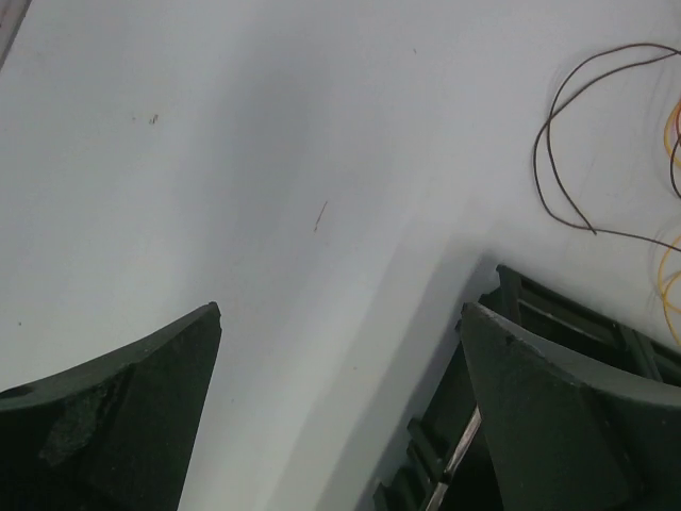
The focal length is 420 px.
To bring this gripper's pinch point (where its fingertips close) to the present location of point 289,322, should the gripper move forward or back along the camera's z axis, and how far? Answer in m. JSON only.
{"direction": "forward", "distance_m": 0.176}

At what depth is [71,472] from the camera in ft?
0.225

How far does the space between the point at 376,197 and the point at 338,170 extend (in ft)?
0.116

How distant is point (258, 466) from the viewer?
1.092ft

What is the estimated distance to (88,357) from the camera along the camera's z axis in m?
0.311

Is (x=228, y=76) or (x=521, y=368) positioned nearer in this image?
(x=521, y=368)

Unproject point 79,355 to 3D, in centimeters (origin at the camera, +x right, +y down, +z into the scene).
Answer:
(-19.9, 7.2, 31.0)

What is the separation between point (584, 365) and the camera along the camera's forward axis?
8.8 cm

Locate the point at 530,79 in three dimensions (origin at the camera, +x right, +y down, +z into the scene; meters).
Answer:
(0.150, -0.144, 0.332)

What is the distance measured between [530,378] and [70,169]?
0.329 meters

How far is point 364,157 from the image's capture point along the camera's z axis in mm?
322

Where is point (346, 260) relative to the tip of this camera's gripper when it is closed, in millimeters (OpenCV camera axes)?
(4, -17, 177)

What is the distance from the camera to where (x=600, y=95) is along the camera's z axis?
0.340 metres

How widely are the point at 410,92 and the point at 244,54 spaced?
0.128 metres

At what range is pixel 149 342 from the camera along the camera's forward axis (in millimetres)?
105

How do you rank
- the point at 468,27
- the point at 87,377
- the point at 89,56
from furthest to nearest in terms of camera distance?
the point at 468,27 > the point at 89,56 > the point at 87,377

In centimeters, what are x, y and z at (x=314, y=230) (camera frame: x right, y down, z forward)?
(-2.3, -2.2, 32.2)

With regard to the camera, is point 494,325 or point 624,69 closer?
point 494,325

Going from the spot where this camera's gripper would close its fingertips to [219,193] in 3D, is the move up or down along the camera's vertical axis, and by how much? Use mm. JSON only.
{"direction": "up", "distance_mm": 67}

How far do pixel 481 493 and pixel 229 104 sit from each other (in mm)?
359

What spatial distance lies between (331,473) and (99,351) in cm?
20.6

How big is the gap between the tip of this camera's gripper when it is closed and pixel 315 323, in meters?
0.183

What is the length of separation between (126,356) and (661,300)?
1.389ft

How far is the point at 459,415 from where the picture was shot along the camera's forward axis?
288 millimetres

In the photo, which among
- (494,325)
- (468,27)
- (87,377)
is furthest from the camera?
(468,27)

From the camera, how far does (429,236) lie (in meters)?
0.333

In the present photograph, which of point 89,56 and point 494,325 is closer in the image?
point 494,325
